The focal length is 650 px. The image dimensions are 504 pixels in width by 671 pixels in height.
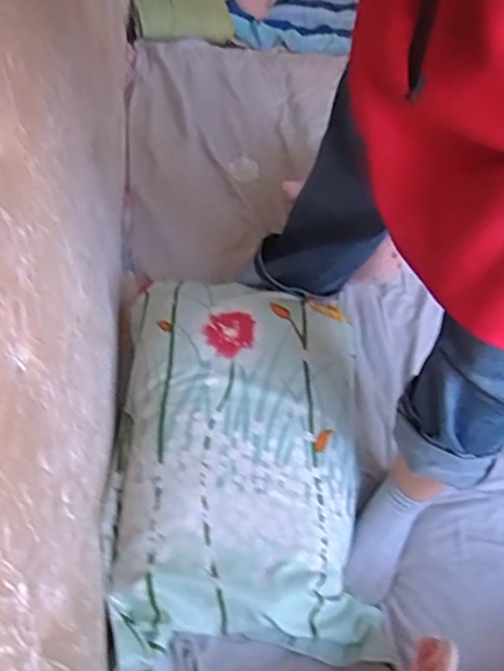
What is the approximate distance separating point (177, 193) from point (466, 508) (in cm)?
85.6

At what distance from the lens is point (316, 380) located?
945 mm

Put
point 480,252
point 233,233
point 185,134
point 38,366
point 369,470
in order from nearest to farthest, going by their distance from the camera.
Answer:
1. point 480,252
2. point 38,366
3. point 369,470
4. point 233,233
5. point 185,134

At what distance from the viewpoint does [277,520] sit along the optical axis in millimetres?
807

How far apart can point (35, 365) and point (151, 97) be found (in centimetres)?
115.5

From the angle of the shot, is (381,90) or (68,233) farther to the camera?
(68,233)

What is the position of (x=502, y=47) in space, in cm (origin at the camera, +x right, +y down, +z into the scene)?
(17.7, -20.4, 47.0)

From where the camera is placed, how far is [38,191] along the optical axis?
0.735 metres

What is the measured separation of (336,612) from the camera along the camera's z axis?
2.586 feet

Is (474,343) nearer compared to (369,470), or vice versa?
(474,343)

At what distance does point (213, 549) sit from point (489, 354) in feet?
1.266

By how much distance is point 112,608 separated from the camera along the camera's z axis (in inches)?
28.57

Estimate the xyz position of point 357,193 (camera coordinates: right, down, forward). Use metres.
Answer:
(0.130, -0.173, 0.805)

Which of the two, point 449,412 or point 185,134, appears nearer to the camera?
point 449,412

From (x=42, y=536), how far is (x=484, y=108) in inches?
20.01

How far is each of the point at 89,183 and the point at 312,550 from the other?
623 millimetres

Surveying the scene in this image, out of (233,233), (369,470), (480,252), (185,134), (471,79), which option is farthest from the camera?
(185,134)

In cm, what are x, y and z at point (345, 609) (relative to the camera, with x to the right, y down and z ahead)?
(11.5, 34.1, 79.2)

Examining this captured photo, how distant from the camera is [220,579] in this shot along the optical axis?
734 mm

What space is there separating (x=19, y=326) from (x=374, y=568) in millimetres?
597

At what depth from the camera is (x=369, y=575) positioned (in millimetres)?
899

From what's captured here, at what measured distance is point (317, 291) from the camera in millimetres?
1058

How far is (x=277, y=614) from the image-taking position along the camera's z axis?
0.730 metres
